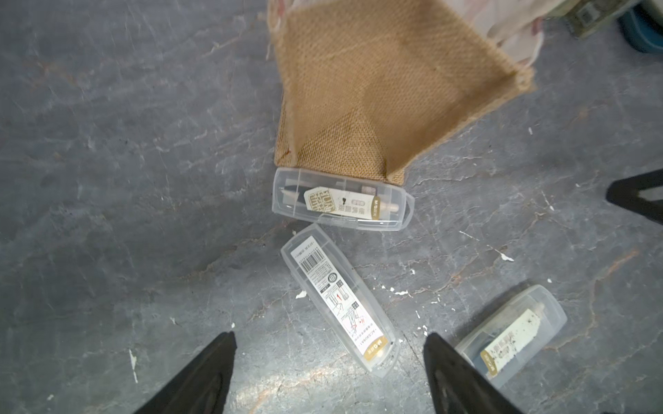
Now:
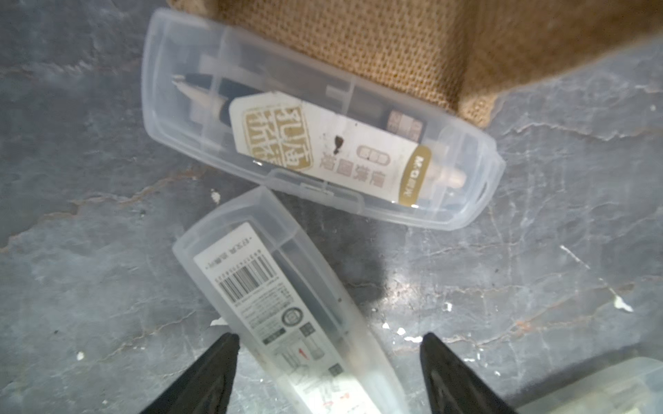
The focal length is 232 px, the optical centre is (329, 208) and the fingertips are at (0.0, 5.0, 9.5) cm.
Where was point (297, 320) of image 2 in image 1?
[335, 279]
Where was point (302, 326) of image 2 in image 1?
[337, 282]
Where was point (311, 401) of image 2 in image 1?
[345, 325]
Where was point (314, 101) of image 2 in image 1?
[333, 187]
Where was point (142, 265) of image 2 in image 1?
[263, 270]
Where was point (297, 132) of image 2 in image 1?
[328, 199]
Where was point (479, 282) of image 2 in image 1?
[424, 256]
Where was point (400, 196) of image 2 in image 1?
[372, 216]
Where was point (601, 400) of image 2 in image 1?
[509, 309]
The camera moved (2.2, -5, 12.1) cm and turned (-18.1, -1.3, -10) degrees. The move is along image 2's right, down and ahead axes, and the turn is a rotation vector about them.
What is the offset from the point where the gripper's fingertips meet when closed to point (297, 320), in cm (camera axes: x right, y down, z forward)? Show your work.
Match in image 1: (335, 279)
Lens distortion: small
Corrected for the turn = (335, 279) rotated by (18.1, 1.3, 10) degrees = (334, 204)
Disparity in y = 204 - 320 = -116 px
Pixels from centre = 204 - 208 = -4 px
Depth = (focal length · move down - pixels from centre · move ahead) / disparity = (232 · (-5) - (-4) · 12.1) / (-116) = (-1160 - (-48.4)) / (-116) = -1111.6 / (-116) = 9.6 cm
Right of the camera ≈ -1.3 cm
Down from the camera ≈ 4.3 cm
From the fingertips = (right, down, depth) - fingertips = (-1.3, 4.3, 9.6) - (0.0, 5.0, 9.5) = (-1.3, -0.7, 0.1) cm
Between the fingers? yes
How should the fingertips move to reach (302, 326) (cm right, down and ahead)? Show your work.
Match in image 1: (337, 282)
Lens distortion: small
Corrected for the turn = (337, 282) rotated by (18.1, 1.3, 10) degrees = (336, 207)
Disparity in y = 207 - 326 = -119 px
Pixels from centre = 207 - 208 = -1 px
Depth = (focal length · move down - pixels from centre · move ahead) / disparity = (232 · (-5) - (-1) · 12.1) / (-119) = (-1160 - (-12.1)) / (-119) = -1147.9 / (-119) = 9.6 cm
Right of the camera ≈ -1.1 cm
Down from the camera ≈ 4.6 cm
From the fingertips = (right, down, depth) - fingertips = (-1.1, 4.6, 9.6) - (0.0, 5.0, 9.5) = (-1.1, -0.4, 0.1) cm
Between the fingers? yes
